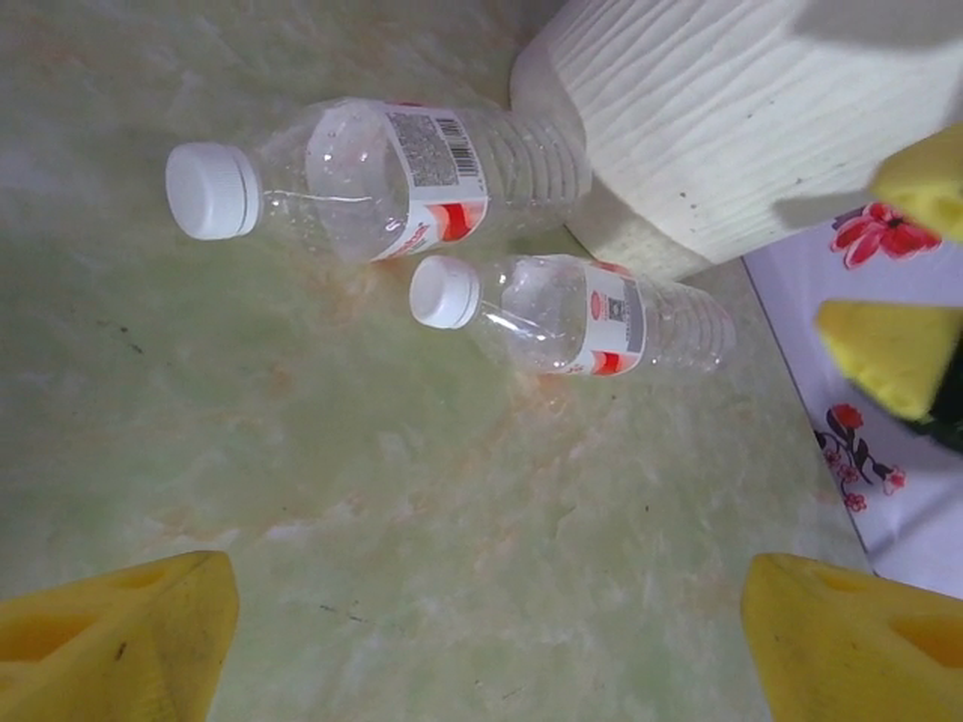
Rotating the image by a half turn, which half holds the ribbed cream-white round bin at 741,121, left or right?
Answer: left
Sharing only one half of the picture, right or left, which half would mostly show the ribbed cream-white round bin at 741,121?
Answer: right
